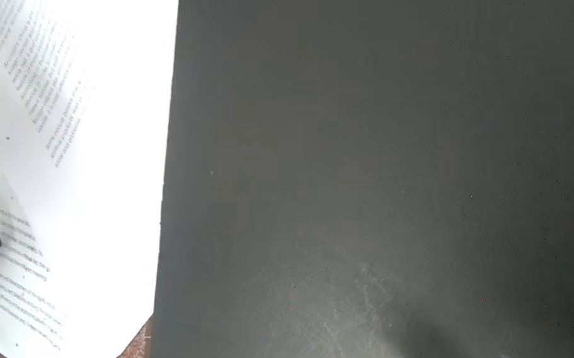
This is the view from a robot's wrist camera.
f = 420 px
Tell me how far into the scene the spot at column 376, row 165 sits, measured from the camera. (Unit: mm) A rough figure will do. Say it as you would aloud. One hundred thirty-three millimetres
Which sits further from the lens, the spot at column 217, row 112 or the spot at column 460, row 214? The spot at column 217, row 112
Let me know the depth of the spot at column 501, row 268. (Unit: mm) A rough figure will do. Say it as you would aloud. One hundred six millimetres
